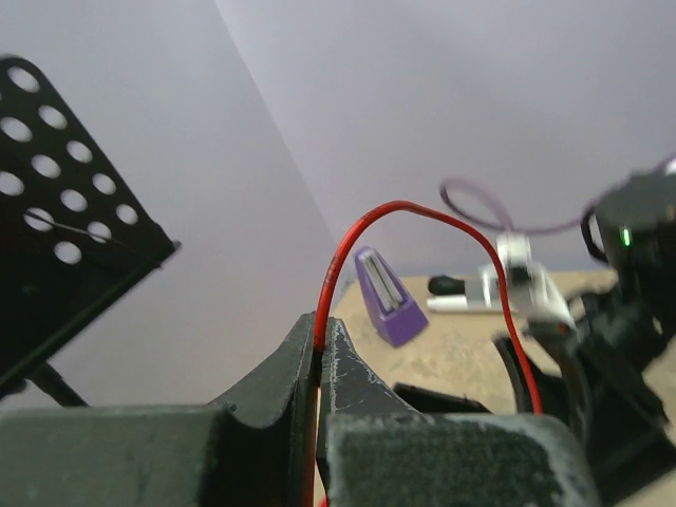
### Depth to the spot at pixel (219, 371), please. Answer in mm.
836 millimetres

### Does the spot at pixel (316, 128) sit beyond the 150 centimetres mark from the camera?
No

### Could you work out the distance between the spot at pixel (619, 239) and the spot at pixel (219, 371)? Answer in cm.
75.5 centimetres

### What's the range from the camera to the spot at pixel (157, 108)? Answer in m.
0.773 metres

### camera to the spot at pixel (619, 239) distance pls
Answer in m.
0.274 metres

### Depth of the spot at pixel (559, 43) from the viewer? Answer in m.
0.636 metres

